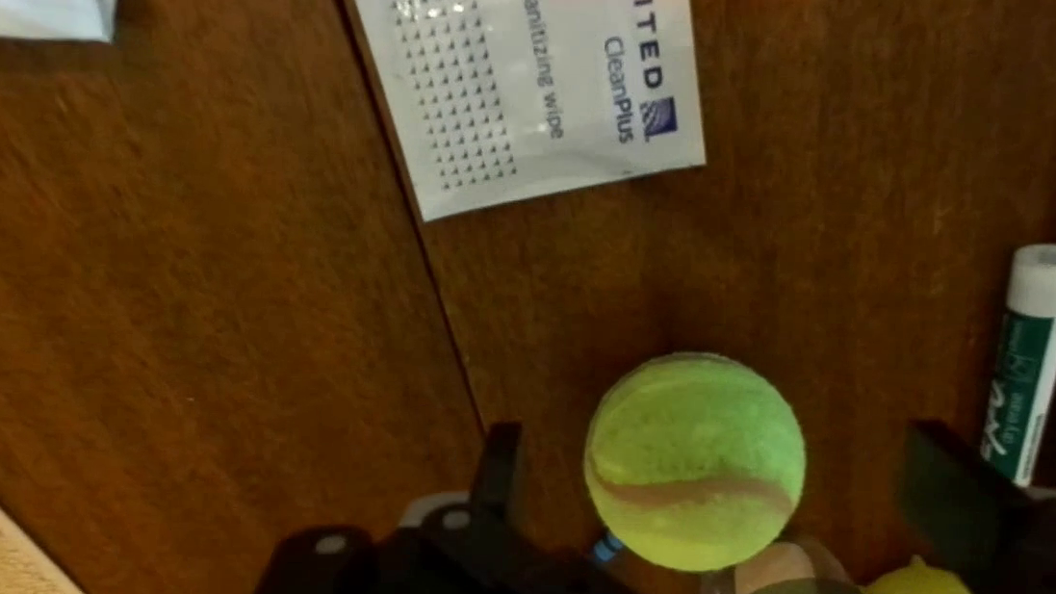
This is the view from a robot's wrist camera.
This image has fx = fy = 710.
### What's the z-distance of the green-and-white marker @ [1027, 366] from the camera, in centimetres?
22.2

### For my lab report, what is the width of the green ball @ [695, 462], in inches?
2.4

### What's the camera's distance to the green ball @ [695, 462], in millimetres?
184

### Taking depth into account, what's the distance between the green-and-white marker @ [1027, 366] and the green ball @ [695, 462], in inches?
4.7

